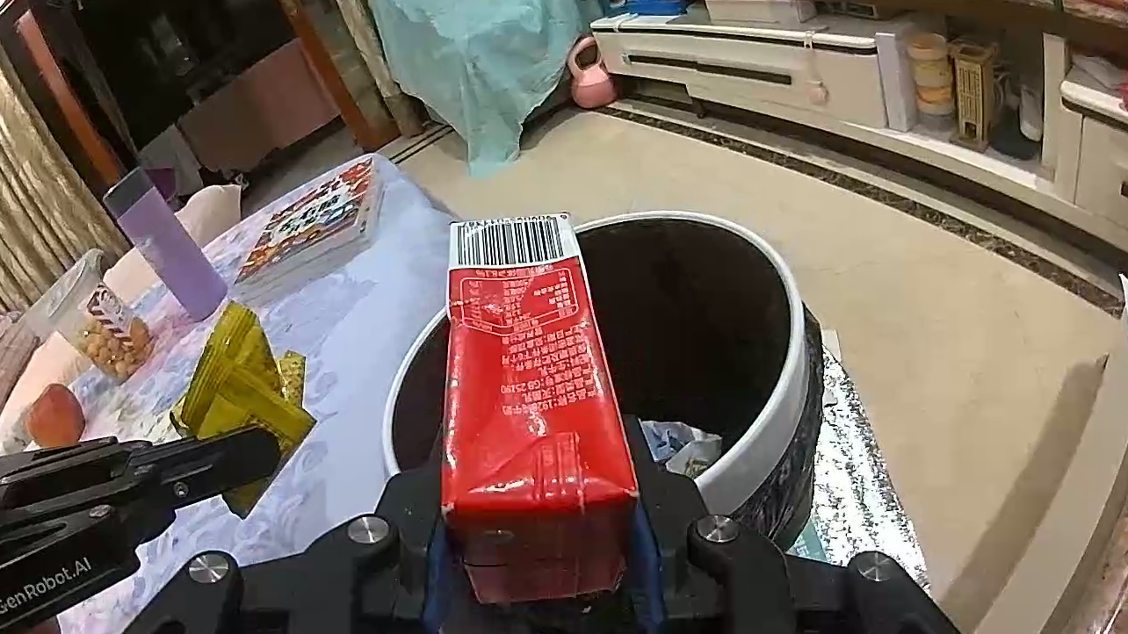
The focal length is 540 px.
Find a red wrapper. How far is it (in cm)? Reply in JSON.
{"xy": [536, 464], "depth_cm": 8.3}
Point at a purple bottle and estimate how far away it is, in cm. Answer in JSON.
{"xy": [141, 211], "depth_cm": 48.4}
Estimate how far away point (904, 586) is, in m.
0.057
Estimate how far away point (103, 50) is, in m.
2.462
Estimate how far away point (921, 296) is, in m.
0.738
